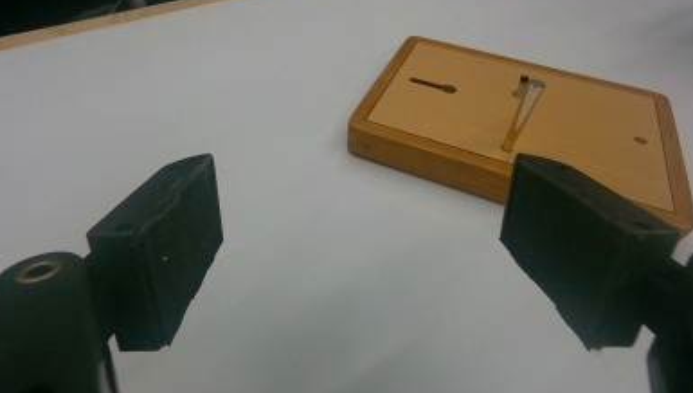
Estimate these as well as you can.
distance from camera to point x=162, y=45	31 cm
point x=638, y=381 camera depth	15 cm
d(point x=80, y=121, point x=549, y=386)	29 cm
larger camera distance point x=549, y=386 or point x=476, y=132	point x=476, y=132
